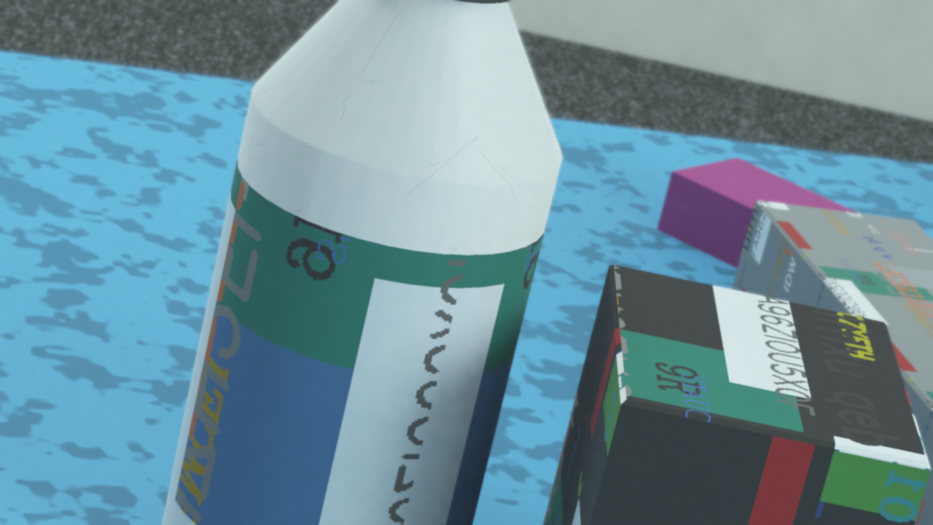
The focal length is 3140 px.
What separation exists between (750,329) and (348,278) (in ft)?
0.26

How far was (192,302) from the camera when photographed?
0.75m

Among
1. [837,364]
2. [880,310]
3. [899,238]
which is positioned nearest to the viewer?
[837,364]

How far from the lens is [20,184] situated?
31.46 inches

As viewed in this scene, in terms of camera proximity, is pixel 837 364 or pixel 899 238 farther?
pixel 899 238

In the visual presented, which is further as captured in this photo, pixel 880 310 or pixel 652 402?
pixel 880 310

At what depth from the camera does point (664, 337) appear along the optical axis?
0.59 meters

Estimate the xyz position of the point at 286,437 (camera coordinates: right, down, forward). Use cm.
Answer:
(-3.4, 3.3, 59.1)

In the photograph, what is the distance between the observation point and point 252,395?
23.32 inches

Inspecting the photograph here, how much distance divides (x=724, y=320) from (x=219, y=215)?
0.779 ft

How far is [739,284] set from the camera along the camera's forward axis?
80.9 centimetres

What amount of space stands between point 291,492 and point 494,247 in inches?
2.40

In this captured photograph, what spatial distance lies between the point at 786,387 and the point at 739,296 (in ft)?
0.14

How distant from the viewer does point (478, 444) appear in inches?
23.84

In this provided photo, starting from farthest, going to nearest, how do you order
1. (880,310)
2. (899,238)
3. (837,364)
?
(899,238), (880,310), (837,364)

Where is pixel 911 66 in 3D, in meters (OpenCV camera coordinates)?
(0.514, -0.226, 3.630)

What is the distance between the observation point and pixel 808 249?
77.7 cm

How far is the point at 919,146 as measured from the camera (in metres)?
3.54

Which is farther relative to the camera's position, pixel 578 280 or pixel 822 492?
pixel 578 280

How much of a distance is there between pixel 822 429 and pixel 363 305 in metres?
0.09

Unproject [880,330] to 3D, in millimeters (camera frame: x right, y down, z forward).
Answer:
(81, 13, 617)

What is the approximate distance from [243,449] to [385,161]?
0.07 metres

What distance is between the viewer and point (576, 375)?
0.76 meters
